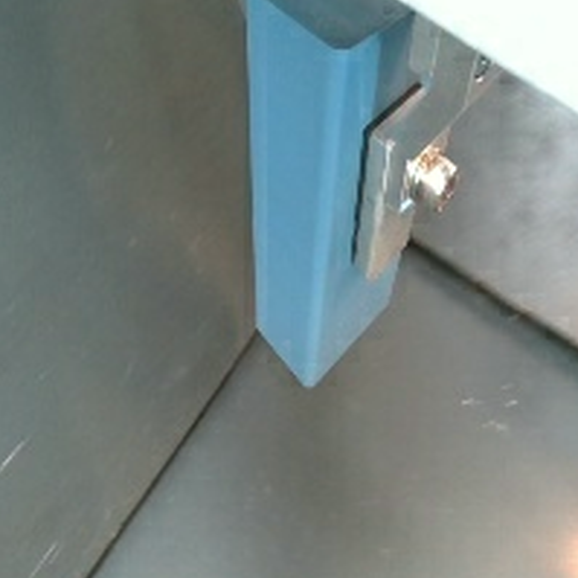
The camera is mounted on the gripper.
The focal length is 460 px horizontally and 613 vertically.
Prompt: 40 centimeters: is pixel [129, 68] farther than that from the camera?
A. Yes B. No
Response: B

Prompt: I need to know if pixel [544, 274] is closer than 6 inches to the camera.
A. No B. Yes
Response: A

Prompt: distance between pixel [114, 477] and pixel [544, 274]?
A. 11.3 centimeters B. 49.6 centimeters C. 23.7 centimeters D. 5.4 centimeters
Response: C

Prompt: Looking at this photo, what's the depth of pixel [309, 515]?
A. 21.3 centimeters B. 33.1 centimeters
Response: A

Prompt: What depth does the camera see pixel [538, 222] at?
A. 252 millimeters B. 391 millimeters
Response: A

